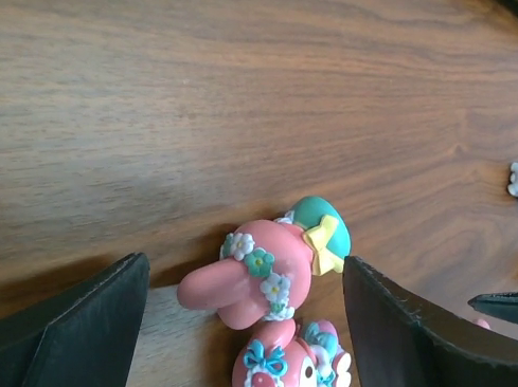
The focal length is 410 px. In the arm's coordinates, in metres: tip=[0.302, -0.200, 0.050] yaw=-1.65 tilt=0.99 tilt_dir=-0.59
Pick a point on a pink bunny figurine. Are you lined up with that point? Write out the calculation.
Pink bunny figurine: pixel (287, 371)
Going straight down, the gripper lands at: (219, 257)
Error right in the image: about 0.026 m
Error up in the image: about -0.048 m
Image right, in the arm's axes = (cos(yaw), sin(yaw)) = (cos(-1.65), sin(-1.65)) = (-0.079, -0.997)
Image up, in the arm's axes = (-sin(yaw), cos(yaw)) = (0.997, -0.079)
Move = error right * image right + error up * image up = 0.026 * (-0.079, -0.997) + (-0.048) * (0.997, -0.079) = (-0.050, -0.022) m
New position = tip + move = (0.302, -0.200) + (-0.050, -0.022) = (0.252, -0.222) m
Length of the move = sqrt((-0.050)^2 + (-0.022)^2) = 0.055 m
Lined up (within 0.02 m)? 0.055 >= 0.02, so no
